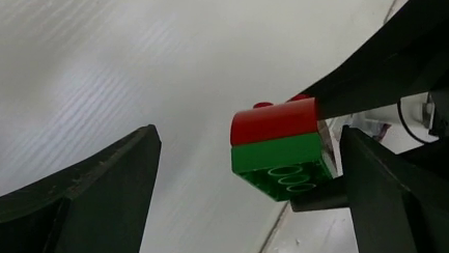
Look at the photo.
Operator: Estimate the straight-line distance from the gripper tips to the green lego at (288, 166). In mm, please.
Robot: ~20 mm
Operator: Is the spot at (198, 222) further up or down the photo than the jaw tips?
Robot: down
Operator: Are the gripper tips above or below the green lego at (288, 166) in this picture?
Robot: above
